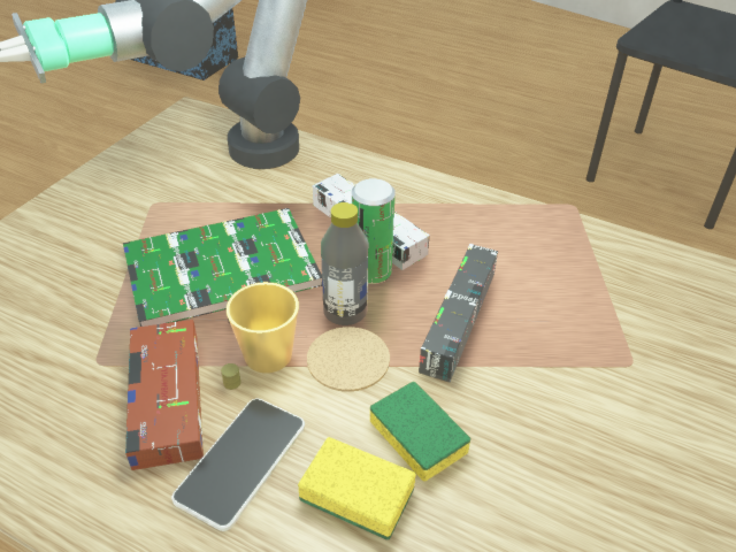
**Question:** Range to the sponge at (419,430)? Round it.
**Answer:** 75cm

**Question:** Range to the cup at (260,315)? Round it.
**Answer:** 85cm

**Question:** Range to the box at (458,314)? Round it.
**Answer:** 85cm

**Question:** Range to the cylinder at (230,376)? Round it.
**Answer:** 80cm

